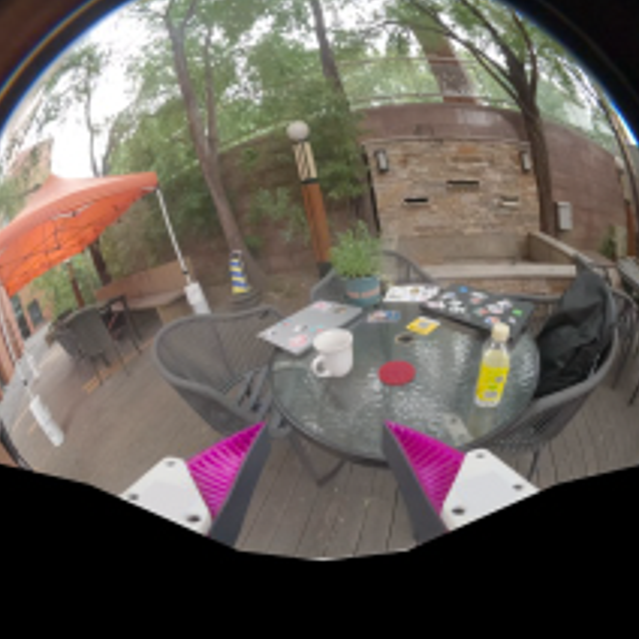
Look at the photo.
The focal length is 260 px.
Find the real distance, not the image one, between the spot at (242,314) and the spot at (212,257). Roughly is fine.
107 inches
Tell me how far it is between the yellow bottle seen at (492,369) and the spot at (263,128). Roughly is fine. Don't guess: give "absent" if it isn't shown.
132 inches
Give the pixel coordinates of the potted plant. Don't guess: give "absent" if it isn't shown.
(357,263)
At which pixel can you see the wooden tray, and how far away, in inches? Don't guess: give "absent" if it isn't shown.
absent
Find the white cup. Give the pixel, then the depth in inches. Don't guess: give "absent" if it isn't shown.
(336,351), 23 inches
